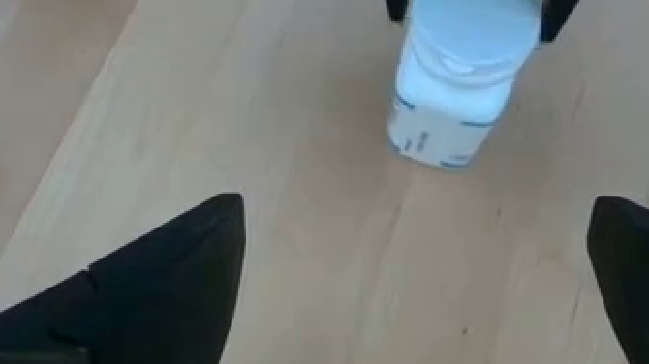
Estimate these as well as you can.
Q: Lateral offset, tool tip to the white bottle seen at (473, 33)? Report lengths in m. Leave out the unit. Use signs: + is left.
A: -0.023
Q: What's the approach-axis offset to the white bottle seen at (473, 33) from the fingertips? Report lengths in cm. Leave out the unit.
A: 8.6
